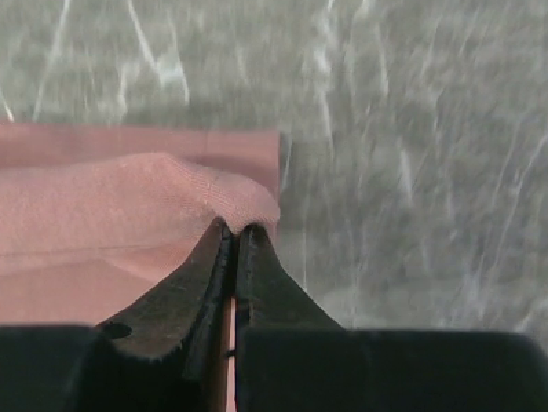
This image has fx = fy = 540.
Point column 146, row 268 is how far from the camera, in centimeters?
19.4 cm
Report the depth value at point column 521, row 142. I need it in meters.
0.218 m
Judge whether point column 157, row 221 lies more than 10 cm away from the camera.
yes
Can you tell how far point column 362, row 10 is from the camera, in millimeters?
203 mm
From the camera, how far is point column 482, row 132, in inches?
8.5 in
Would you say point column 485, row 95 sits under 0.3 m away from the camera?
yes
